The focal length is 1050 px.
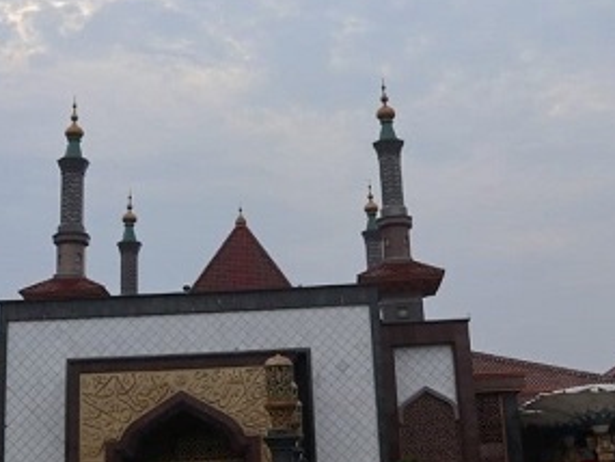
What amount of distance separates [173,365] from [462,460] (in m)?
7.27

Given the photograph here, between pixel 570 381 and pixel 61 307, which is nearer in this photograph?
pixel 61 307

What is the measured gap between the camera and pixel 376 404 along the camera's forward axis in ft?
82.1

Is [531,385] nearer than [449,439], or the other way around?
[449,439]

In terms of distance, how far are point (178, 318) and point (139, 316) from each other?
3.14 feet

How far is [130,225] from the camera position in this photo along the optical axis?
39.2m

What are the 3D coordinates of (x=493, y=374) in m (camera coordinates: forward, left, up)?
(26.79, -4.72, -3.65)

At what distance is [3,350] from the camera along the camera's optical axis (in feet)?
83.2

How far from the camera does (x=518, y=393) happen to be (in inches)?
1080

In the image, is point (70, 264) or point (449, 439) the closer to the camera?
point (449, 439)

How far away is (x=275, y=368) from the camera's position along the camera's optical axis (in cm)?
1637

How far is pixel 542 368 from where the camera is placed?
36.2m

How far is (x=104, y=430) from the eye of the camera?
2475 centimetres

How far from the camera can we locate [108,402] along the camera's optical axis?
24945 mm

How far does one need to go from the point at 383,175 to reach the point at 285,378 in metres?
18.6

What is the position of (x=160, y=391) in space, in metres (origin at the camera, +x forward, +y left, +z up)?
(25.06, 3.50, -3.83)

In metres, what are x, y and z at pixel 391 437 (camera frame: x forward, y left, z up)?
(24.81, -1.98, -4.85)

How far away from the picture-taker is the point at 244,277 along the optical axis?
3324 cm

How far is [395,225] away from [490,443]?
9.18 meters

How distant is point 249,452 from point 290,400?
8873 mm

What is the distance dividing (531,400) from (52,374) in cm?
1214
